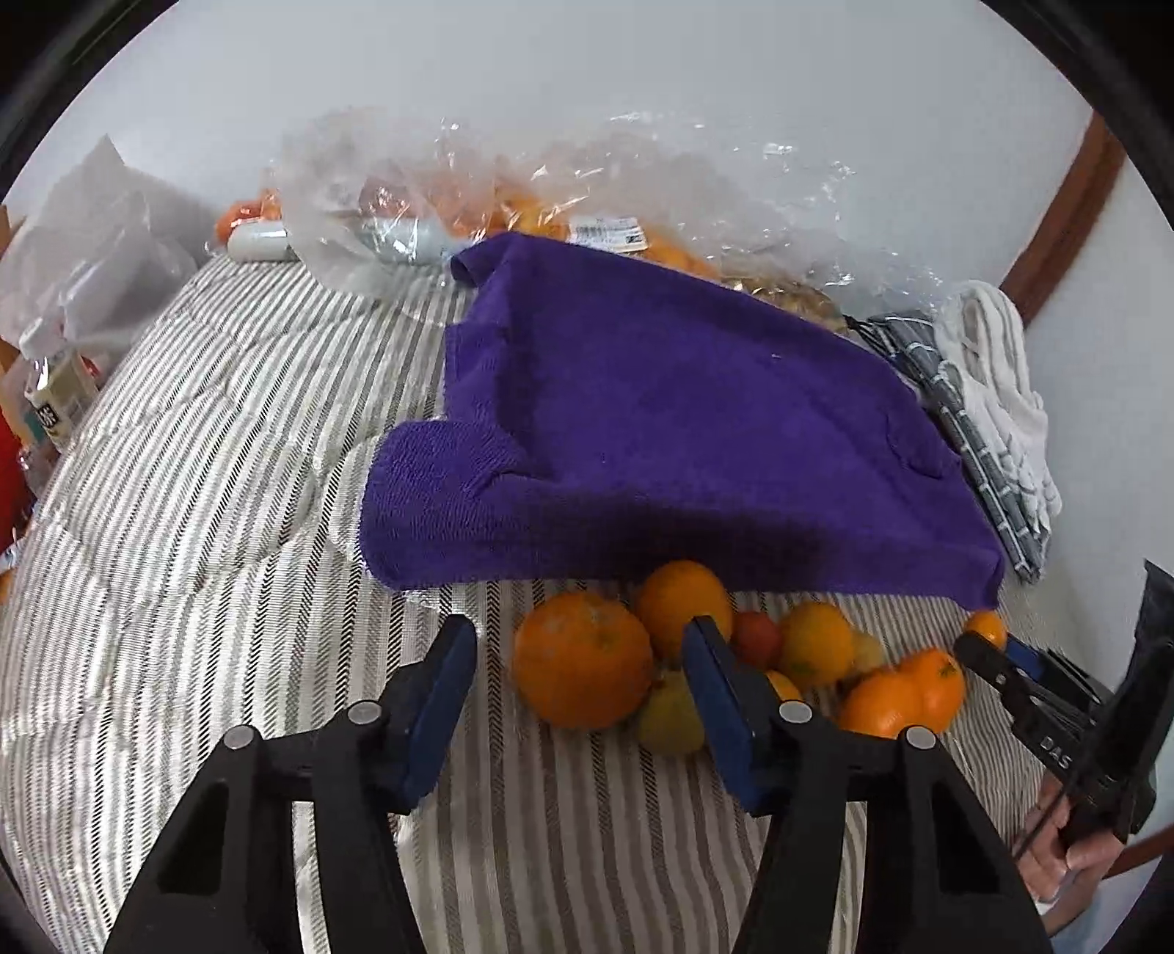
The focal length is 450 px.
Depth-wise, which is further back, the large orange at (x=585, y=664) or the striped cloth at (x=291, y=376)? The striped cloth is further away.
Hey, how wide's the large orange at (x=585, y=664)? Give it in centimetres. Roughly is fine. Roughly 4 cm.
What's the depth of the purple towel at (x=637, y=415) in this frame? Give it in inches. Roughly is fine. The depth is 8 in.
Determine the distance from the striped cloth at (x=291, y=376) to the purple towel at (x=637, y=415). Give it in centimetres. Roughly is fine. Just about 17 cm.
